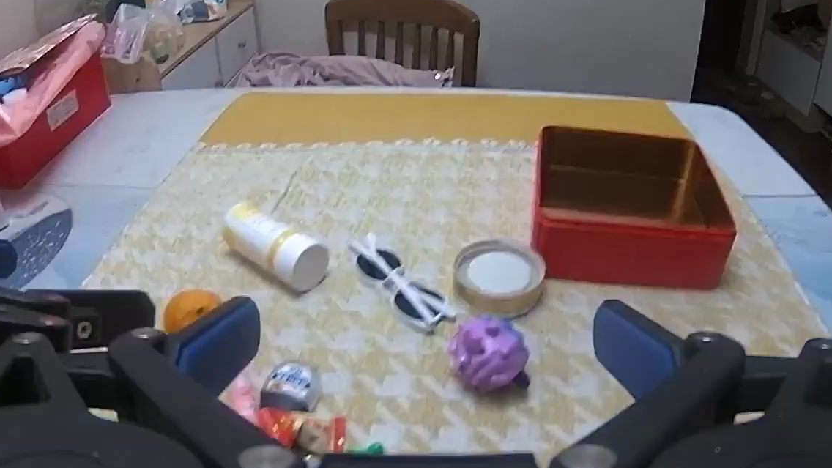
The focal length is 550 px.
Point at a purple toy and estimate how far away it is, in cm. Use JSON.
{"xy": [488, 352], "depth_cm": 34.4}
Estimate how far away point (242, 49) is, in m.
1.34
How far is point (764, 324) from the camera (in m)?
0.40
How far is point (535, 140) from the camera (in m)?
0.70
